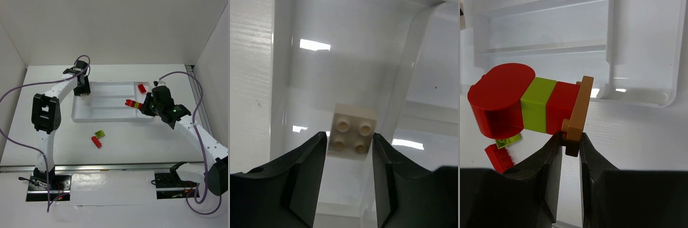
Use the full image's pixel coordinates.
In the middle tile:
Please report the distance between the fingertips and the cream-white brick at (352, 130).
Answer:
1.6 centimetres
